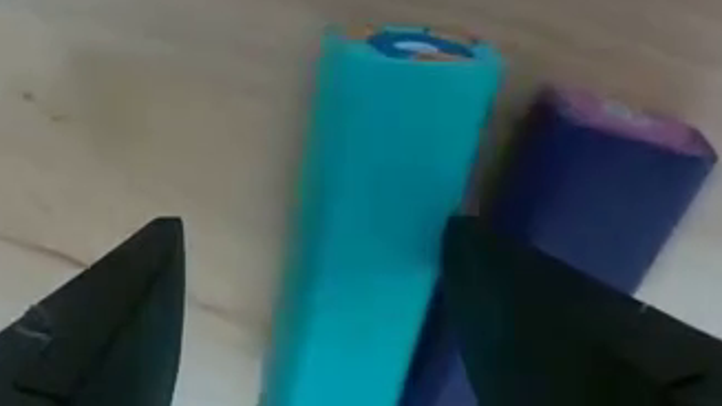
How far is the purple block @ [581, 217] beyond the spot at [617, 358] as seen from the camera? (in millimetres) 40 millimeters
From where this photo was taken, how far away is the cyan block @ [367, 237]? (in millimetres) 111 millimeters
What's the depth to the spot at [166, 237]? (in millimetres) 95 millimeters
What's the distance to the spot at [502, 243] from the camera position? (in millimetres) 100 millimeters
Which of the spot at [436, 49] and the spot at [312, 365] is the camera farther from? the spot at [312, 365]
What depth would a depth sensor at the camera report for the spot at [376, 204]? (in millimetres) 108 millimeters
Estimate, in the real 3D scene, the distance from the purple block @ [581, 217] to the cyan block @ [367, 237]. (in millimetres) 32 millimeters
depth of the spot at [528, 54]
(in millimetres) 113 millimeters
